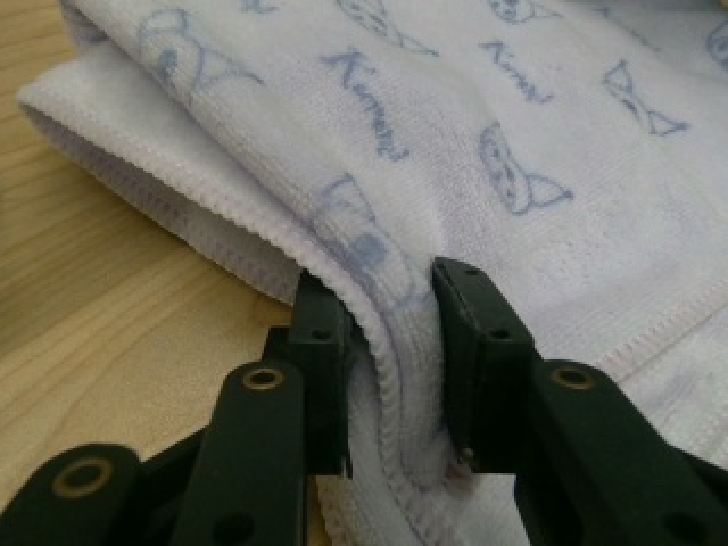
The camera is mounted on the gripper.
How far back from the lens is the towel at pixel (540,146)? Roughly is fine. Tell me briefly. 5 inches, roughly.
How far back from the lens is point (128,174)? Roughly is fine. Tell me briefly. 4 inches, roughly.
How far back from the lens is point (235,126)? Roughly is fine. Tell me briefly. 3 inches, roughly.
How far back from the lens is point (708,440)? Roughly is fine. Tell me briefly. 4 inches, roughly.
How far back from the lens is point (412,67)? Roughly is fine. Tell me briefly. 4 inches, roughly.
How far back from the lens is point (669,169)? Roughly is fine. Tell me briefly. 6 inches, roughly.
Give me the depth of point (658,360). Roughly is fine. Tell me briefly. 4 inches or so.
